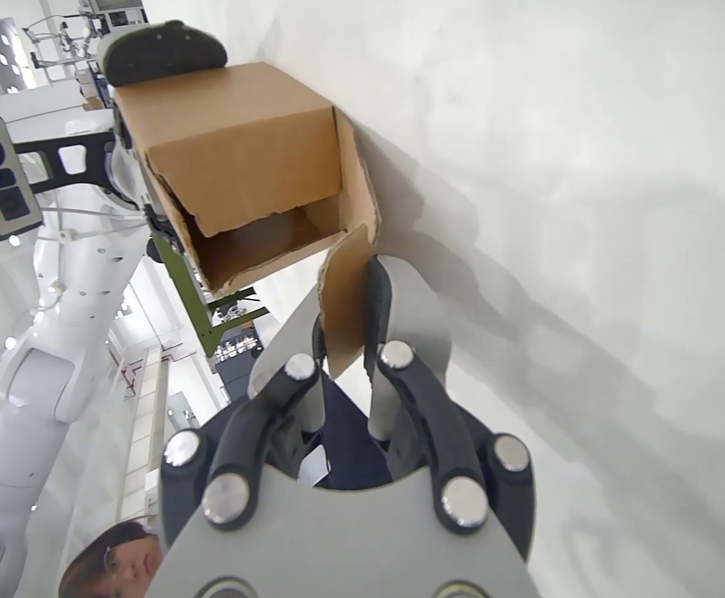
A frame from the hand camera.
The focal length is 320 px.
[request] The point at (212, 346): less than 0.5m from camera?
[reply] No
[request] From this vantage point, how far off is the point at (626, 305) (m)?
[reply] The depth is 0.062m.
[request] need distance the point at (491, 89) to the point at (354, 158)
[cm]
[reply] They're about 6.7cm apart.
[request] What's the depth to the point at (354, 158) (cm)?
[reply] 12.3cm or so.
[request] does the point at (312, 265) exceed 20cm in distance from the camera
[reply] Yes
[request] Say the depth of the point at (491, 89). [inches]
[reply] Around 2.6in.
